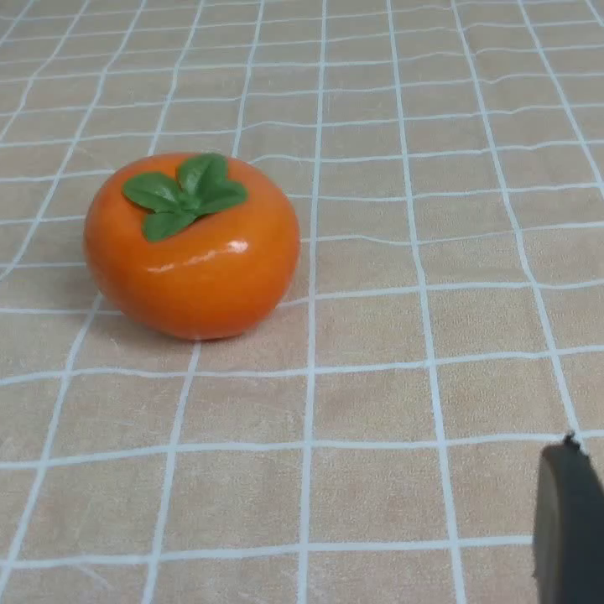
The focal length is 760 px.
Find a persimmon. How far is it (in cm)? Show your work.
Location: (191, 243)
Opposite edges: (85, 246), (299, 246)
Apparent span = 299 - 85 = 214 px
Actual span ≈ 8.3 cm
Depth = focal length × actual span / apparent span = 760 × 8.3 / 214 = 29.5 cm
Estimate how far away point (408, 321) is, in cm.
31.6
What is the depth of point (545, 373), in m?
0.29
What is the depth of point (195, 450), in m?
0.27
